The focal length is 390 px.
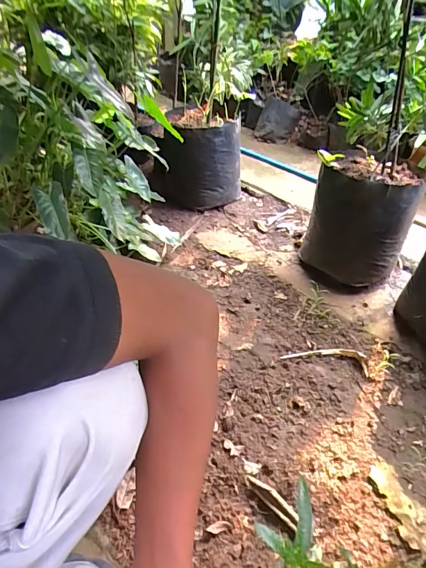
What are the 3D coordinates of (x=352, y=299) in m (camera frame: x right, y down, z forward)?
(0.360, 0.040, 1.019)

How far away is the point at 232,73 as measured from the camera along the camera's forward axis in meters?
1.75

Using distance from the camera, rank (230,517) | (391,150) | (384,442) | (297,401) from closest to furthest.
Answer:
1. (230,517)
2. (384,442)
3. (297,401)
4. (391,150)

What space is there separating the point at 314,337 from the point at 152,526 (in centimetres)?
68.8

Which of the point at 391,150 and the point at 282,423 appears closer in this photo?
the point at 282,423

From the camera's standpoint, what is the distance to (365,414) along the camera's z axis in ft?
2.56

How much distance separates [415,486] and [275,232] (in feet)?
2.58

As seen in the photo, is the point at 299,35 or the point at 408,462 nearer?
the point at 408,462

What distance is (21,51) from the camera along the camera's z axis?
164.5 centimetres

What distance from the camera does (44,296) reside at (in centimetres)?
21.6

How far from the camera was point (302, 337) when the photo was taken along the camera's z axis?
927 mm

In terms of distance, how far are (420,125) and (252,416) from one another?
788 mm

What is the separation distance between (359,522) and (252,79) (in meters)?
1.84

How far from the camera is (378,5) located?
0.80m

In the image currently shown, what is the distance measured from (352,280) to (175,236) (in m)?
0.49

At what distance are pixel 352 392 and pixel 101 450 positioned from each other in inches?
26.71

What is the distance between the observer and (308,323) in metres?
0.96

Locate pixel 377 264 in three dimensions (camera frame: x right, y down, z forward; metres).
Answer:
(0.418, -0.049, 1.001)

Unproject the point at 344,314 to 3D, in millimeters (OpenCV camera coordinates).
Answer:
(328, 75, 982)

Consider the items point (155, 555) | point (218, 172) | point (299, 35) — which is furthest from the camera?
point (299, 35)

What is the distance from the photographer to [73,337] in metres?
0.22

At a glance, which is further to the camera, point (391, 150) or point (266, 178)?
point (266, 178)

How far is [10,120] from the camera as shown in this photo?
23.05 inches
